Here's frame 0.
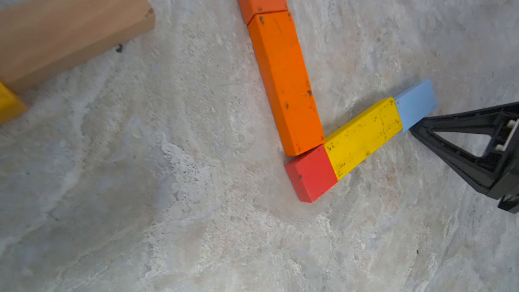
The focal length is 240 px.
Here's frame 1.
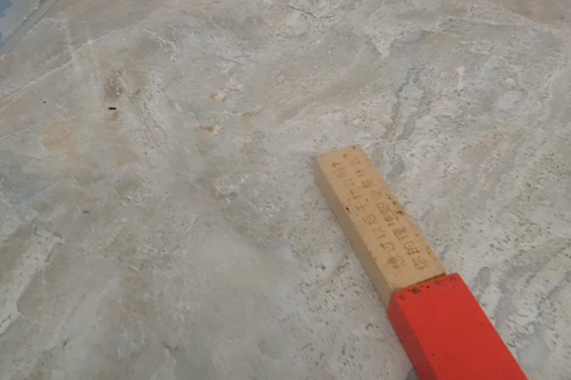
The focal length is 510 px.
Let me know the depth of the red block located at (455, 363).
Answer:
6.8 inches
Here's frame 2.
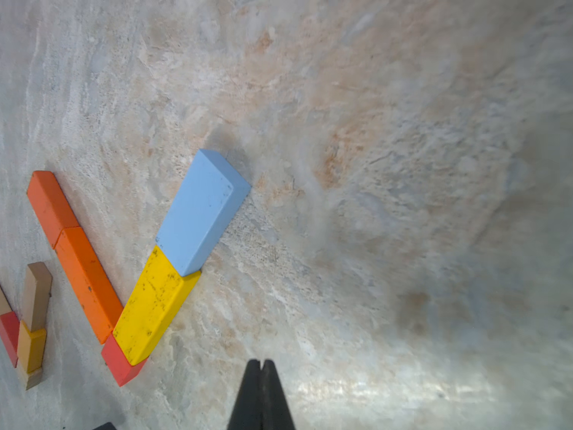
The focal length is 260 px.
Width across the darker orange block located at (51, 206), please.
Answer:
1.2 inches
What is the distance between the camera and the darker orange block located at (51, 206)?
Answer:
8.5 inches
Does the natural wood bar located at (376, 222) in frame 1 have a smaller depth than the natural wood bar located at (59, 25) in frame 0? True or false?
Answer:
False
